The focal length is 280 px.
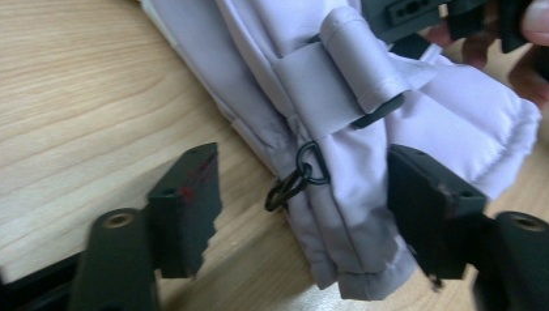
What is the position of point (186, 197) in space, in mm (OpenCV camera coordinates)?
(-21, 10, 66)

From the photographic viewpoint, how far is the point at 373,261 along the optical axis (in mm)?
86

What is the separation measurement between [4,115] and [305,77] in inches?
4.02

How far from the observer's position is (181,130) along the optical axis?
11.6 cm

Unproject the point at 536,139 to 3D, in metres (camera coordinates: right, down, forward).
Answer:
(0.192, -0.012, 0.205)

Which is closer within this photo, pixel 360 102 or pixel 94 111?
pixel 360 102

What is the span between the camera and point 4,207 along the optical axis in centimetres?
8.6

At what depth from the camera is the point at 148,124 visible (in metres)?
0.11

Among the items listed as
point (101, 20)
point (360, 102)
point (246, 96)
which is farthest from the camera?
point (101, 20)

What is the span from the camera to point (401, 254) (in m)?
0.09

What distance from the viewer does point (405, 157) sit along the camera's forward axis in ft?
0.28

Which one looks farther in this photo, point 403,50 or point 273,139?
point 403,50

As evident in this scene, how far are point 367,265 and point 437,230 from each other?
0.98 inches

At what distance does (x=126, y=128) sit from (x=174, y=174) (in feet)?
0.16

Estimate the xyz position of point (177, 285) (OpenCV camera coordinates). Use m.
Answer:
(-0.032, 0.043, 0.093)

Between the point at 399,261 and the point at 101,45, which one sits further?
the point at 101,45

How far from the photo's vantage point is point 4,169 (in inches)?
3.55

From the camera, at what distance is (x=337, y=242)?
8.8 cm

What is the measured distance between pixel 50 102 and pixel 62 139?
1.6 cm

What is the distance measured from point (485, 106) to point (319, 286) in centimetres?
10.0

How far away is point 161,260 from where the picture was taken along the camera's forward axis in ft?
0.22

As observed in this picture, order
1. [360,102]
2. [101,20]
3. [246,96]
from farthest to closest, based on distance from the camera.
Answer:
[101,20] → [246,96] → [360,102]

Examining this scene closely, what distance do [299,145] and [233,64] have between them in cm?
3.8
